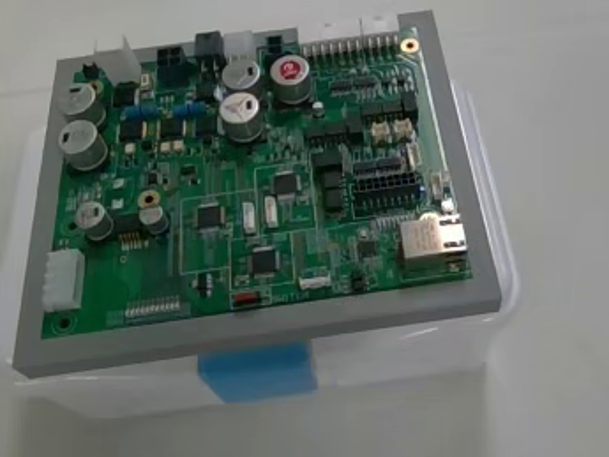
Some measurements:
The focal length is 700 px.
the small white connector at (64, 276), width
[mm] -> Approx. 15 mm
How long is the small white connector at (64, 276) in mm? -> Approx. 25 mm
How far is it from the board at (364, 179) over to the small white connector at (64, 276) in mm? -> Approx. 127 mm
